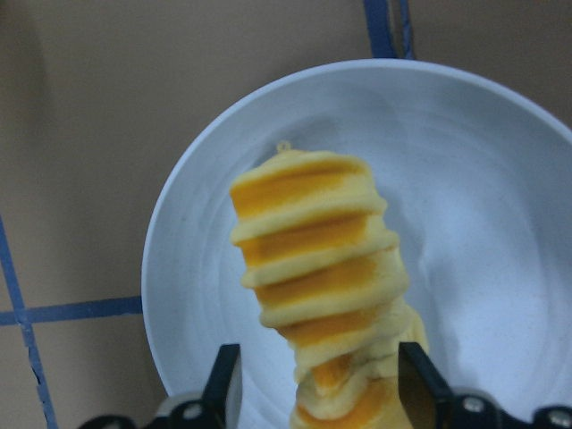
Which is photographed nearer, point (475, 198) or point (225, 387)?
point (225, 387)

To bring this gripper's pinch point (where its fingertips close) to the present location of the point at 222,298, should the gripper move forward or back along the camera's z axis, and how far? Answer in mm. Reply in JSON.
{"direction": "forward", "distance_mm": 48}

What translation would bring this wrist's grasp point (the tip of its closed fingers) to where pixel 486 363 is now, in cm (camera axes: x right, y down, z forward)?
(7.3, 0.5, 1.6)

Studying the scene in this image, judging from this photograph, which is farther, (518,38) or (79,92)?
(79,92)

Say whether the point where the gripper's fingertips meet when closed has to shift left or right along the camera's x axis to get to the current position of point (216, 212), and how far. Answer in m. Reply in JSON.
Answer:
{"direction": "left", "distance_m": 0.046}

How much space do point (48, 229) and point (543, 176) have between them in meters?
0.254

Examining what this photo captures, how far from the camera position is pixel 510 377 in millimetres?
174

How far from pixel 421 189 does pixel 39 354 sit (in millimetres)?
251

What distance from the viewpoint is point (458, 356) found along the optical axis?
179mm

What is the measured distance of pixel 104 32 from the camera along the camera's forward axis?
21.2 cm

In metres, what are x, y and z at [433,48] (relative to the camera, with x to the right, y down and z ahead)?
(0.057, -0.066, 0.166)

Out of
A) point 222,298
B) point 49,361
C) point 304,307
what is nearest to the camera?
point 304,307

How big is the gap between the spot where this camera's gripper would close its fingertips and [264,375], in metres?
0.058

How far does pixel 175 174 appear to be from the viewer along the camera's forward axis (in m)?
0.179

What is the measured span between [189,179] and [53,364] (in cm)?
16.9

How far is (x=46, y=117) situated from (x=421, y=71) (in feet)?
0.664

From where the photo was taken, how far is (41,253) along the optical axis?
0.811 feet

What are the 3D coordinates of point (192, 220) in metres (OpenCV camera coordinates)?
(-0.047, 0.004, 0.195)

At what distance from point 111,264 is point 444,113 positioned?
189 millimetres

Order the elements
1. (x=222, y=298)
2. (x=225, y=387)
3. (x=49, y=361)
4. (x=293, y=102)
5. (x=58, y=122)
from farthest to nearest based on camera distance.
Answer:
(x=49, y=361), (x=58, y=122), (x=222, y=298), (x=293, y=102), (x=225, y=387)

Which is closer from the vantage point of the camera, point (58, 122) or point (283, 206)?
point (283, 206)

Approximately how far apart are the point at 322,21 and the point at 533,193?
11.2 cm

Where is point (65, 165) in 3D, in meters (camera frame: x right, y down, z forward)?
(-0.127, -0.026, 0.232)

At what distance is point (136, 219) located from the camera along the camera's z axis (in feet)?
0.733

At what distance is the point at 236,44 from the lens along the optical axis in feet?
0.630

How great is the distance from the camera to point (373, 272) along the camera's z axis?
148mm

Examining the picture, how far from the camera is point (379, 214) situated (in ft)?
0.505
